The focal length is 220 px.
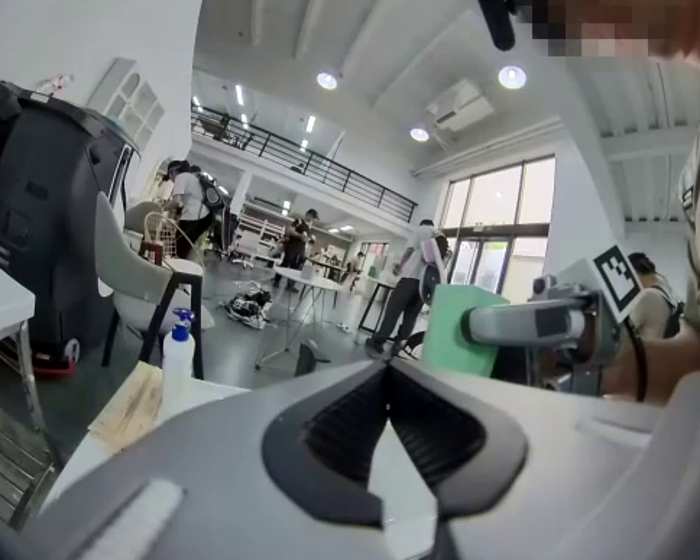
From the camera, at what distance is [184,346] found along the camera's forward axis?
32.2 centimetres

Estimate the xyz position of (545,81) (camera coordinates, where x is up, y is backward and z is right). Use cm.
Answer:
(139.6, -78.9, 135.1)

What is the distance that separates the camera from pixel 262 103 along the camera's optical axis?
5.141 meters

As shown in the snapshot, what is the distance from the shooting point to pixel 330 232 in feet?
21.458

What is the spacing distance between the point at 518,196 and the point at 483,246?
1.398m

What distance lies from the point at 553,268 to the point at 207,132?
839.3 centimetres

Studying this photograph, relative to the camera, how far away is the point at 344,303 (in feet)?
15.061

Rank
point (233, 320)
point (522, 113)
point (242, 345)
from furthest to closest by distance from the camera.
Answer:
point (522, 113)
point (233, 320)
point (242, 345)

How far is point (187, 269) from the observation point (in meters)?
1.273

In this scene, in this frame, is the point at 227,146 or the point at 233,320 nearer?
the point at 233,320

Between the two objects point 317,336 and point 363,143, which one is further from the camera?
point 363,143

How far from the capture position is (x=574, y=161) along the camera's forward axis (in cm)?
229.9

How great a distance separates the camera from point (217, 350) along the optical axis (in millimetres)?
1386

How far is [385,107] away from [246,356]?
21.427 feet

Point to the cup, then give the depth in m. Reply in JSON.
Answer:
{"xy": [453, 332], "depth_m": 0.142}

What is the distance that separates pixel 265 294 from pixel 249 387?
50.33 inches

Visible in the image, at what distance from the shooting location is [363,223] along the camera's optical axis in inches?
251.24

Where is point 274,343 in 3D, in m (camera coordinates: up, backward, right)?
(-0.539, -1.810, -0.643)
